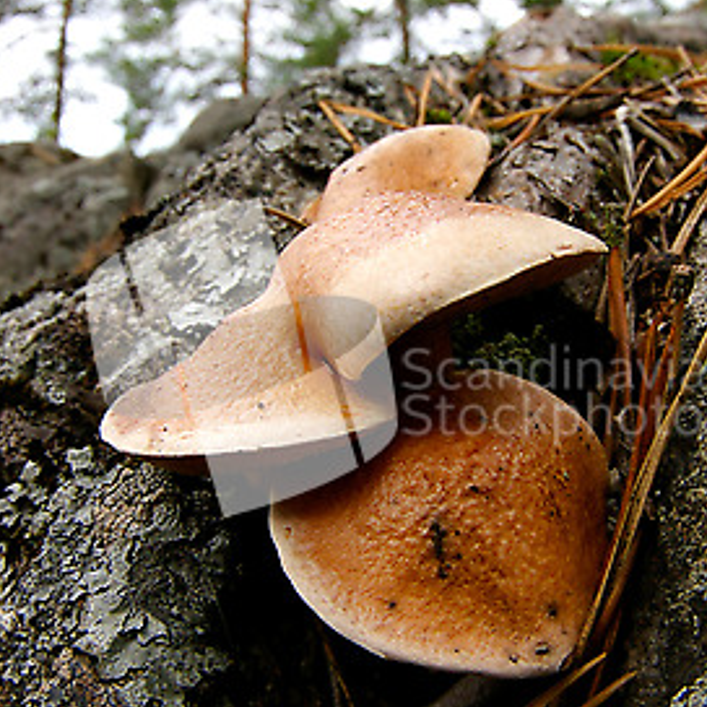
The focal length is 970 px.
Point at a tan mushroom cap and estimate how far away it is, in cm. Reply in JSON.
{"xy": [461, 534], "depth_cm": 17.8}
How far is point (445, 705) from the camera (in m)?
0.20
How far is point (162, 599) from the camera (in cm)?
20.7
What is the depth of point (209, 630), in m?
0.21
